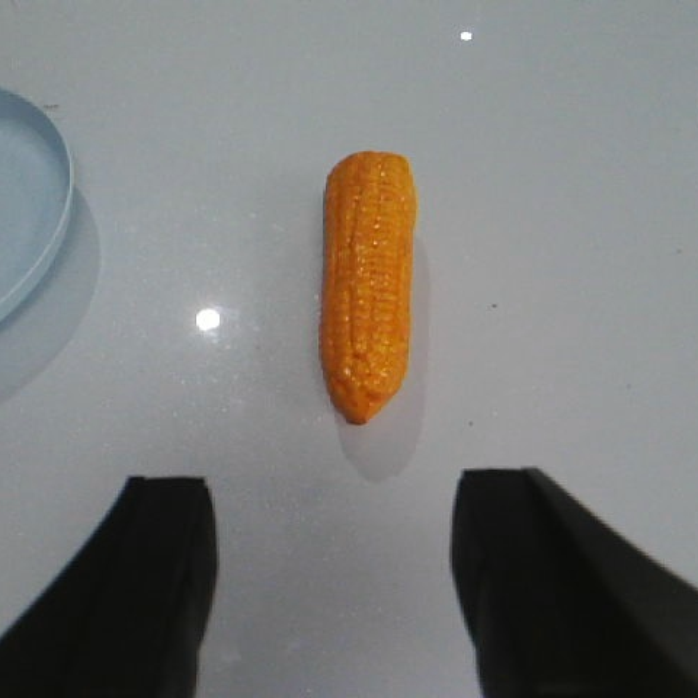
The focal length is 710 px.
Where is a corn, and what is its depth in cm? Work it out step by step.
Pixel: (370, 188)
Edge pixels: (323, 286), (410, 289)
Apparent span = √((410 − 323)² + (289 − 286)²) = 87 px
True span ≈ 3.8 cm
Depth = focal length × true span / apparent span = 710 × 3.8 / 87 = 31.0 cm
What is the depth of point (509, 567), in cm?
9.2
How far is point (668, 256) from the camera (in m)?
0.357
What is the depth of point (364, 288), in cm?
30.3
